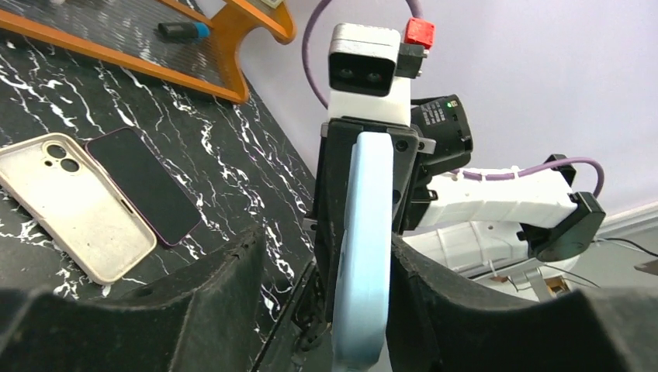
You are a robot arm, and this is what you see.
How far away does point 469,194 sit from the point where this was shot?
37.2 centimetres
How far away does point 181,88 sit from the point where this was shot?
52.9 centimetres
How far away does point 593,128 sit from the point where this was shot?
62.3 centimetres
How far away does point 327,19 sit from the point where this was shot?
68.0 centimetres
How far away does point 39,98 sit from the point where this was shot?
34.1 centimetres
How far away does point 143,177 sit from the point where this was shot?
39.6 centimetres
